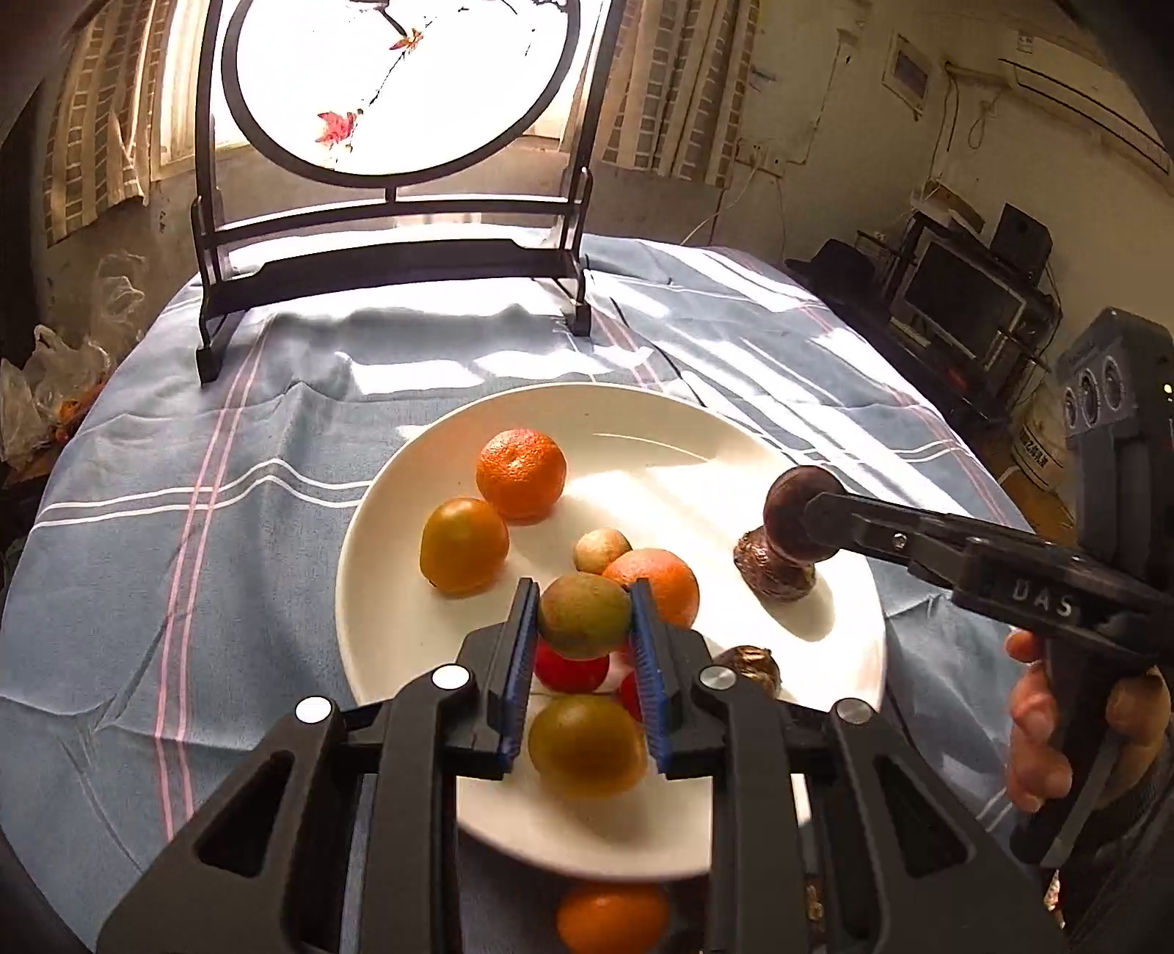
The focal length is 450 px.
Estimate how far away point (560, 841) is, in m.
0.113
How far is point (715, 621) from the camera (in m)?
0.207
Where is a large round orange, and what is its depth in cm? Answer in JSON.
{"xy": [519, 465], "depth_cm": 21.0}
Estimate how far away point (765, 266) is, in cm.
69.1
